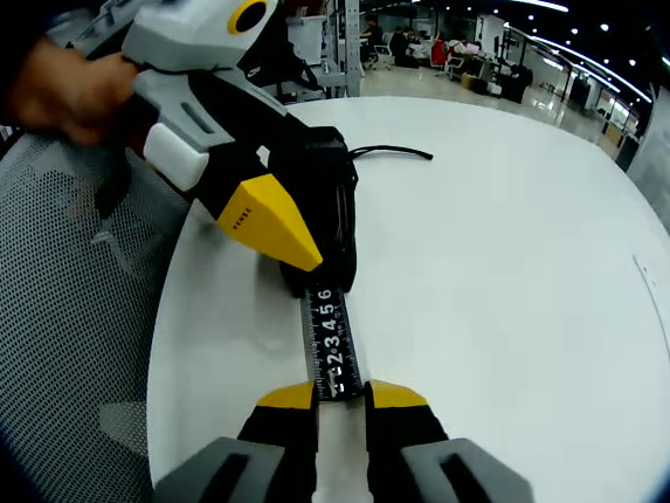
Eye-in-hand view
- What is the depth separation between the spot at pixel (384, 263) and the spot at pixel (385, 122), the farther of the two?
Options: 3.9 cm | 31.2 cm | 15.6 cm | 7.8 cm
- 15.6 cm
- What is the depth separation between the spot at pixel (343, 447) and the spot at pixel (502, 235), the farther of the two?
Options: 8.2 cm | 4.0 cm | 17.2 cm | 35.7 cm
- 8.2 cm
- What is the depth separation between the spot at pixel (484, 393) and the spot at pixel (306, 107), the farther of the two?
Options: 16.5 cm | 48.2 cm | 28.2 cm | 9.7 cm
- 28.2 cm
